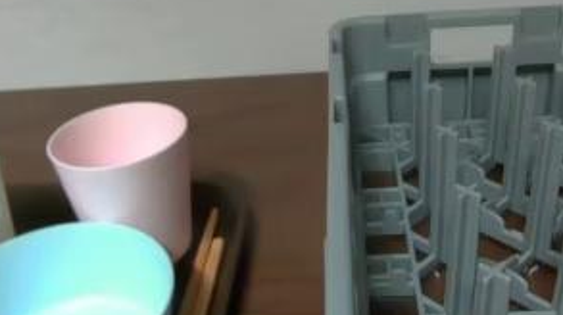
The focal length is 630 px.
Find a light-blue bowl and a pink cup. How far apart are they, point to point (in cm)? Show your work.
Light-blue bowl: pixel (62, 290), depth: about 33.5 cm
Pink cup: pixel (143, 171), depth: about 32.5 cm
Offset across the image: about 7.9 cm
Depth offset = 33.5 - 32.5 = 1.0 cm
Straight-line distance = sqrt(offset across the image^2 + depth offset^2) = sqrt(7.9^2 + 1.0^2) = 8.0 cm
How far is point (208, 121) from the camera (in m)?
0.55
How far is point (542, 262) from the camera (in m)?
0.35
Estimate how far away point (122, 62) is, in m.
0.63
